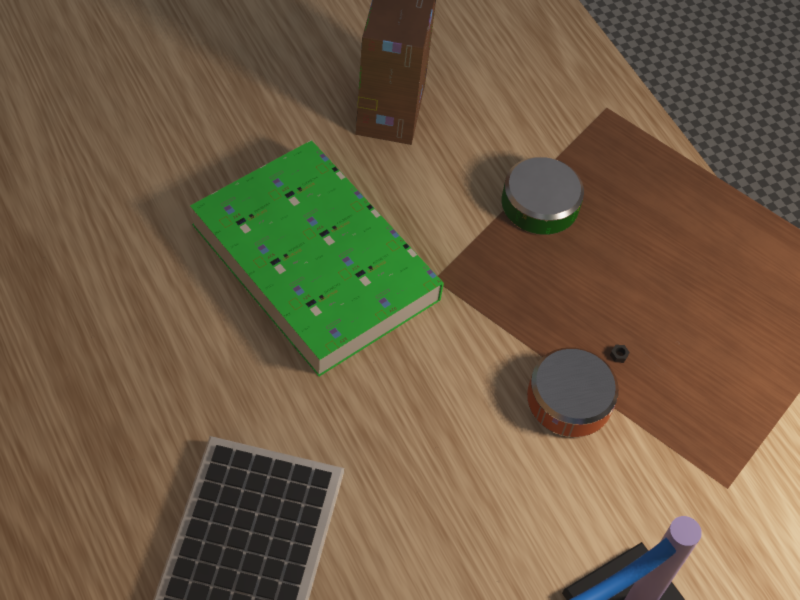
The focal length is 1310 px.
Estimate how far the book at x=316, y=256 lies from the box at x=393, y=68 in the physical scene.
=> My estimate is 0.21 meters.
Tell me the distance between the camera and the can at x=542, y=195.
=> The camera is 1.38 meters from the can at x=542, y=195.
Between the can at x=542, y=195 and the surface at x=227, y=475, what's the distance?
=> Roughly 0.45 meters.
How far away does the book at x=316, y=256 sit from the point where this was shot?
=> Looks like 1.32 meters.
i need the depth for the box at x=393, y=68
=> Somewhere near 1.35 meters.
